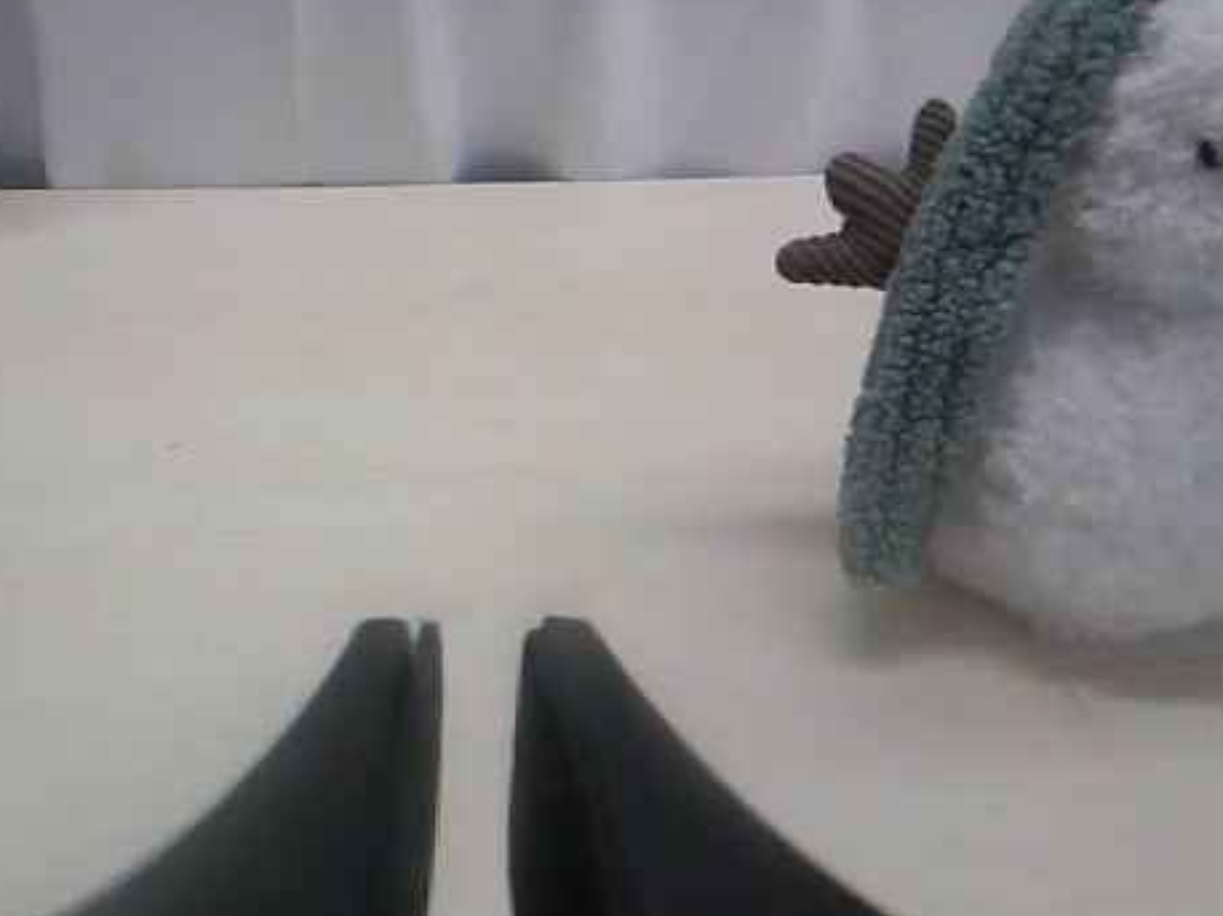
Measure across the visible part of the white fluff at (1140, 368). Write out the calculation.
Actual size ≈ 15.5 cm
Opposite edges: (1140, 44), (1140, 634)
Apparent size = 634 - 44 = 590 px
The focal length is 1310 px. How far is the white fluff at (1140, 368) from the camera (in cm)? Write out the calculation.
Distance from the camera = focal length × actual size / apparent size = 1310 × 15.5 / 590 = 34.4 cm
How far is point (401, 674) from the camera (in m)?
0.101
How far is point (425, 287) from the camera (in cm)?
59.2
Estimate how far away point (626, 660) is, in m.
0.392
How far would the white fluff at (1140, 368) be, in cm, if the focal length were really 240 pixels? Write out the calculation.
Distance from the camera = focal length × actual size / apparent size = 240 × 15.5 / 590 = 6.3 cm
